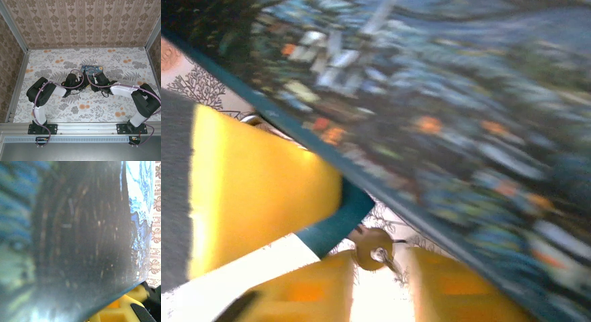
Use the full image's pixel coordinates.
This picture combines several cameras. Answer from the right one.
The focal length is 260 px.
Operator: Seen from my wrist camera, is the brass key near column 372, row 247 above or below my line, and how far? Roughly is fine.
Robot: Up: 6 mm
